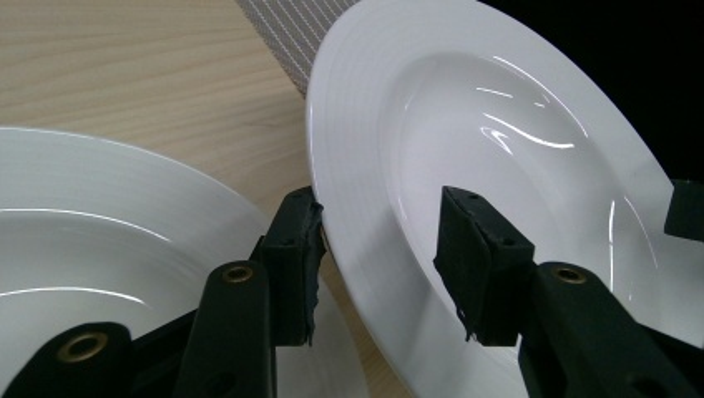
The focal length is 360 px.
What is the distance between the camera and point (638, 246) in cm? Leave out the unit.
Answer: 18.0
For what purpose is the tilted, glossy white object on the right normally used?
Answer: It is normally used for serving or holding food.
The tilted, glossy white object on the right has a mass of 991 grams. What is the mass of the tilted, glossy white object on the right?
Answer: Its mass is 991 grams.
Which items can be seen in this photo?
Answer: Two white plates, a black gripper, a wooden surface and a grey striped material.
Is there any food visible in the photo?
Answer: No, there is no food visible in the photo.
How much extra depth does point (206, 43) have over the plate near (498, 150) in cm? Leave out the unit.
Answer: 4.8
